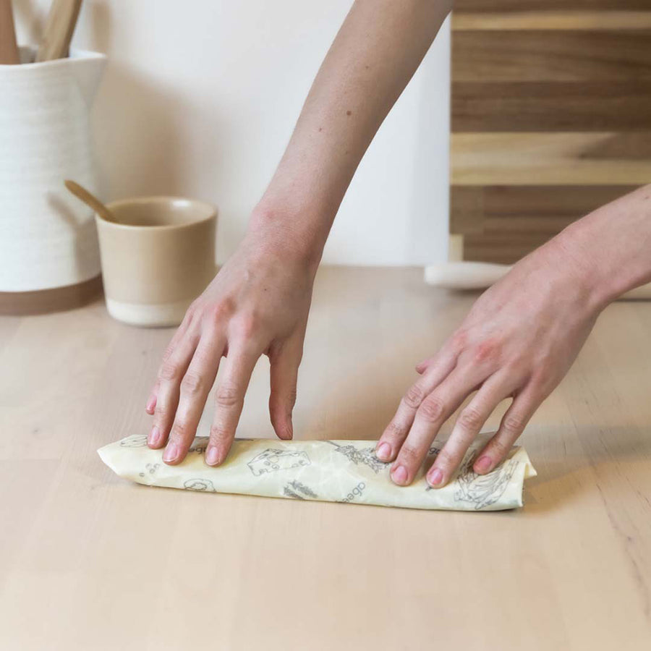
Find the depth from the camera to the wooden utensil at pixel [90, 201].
121.1 centimetres
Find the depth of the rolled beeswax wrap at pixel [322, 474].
95.4 centimetres
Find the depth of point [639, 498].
95.8 centimetres
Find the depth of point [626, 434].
103.5 centimetres
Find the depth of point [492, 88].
124.6 centimetres
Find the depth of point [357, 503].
95.2 centimetres
